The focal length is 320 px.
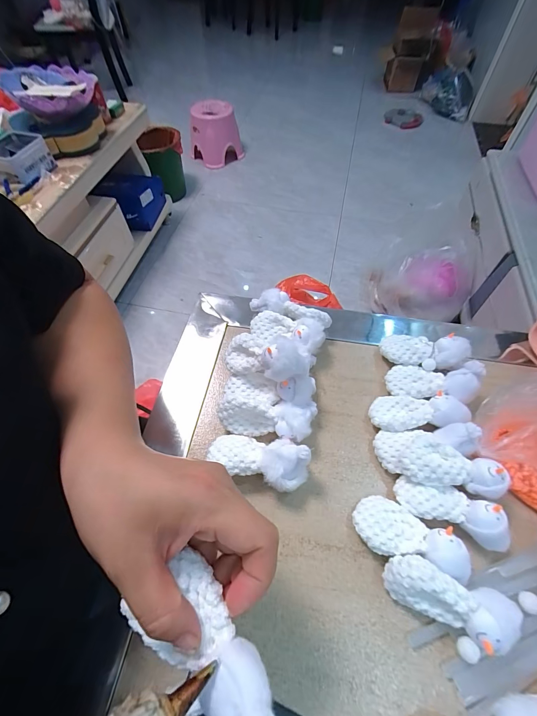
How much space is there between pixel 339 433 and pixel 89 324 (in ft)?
0.799

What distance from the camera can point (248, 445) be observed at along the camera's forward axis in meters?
0.282

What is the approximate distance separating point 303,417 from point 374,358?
126 millimetres

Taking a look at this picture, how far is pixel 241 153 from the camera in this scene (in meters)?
2.017

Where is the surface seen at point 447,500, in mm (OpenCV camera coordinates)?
(144, 115, 255)

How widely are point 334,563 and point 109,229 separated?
1357mm

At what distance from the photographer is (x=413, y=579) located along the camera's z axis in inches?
8.67

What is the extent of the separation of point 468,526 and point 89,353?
1.054ft

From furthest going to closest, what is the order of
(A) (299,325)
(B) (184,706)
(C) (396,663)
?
(A) (299,325), (C) (396,663), (B) (184,706)

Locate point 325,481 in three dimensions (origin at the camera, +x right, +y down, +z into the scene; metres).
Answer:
(0.052, 0.113, 0.288)

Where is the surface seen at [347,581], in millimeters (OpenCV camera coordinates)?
(62, 173, 246)

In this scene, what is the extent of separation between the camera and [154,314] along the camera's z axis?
51.83 inches

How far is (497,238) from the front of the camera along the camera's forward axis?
1192 mm

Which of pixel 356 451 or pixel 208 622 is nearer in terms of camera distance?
pixel 208 622

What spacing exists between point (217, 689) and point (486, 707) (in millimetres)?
195

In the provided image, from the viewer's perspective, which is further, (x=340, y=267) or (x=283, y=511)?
(x=340, y=267)

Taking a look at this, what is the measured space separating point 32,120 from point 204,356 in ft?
3.629

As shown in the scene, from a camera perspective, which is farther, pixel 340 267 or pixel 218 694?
pixel 340 267

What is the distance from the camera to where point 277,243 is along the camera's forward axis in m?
1.544

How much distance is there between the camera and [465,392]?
0.308m

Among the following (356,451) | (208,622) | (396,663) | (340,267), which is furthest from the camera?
(340,267)

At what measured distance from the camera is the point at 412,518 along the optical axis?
0.839 ft

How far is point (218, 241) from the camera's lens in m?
1.549
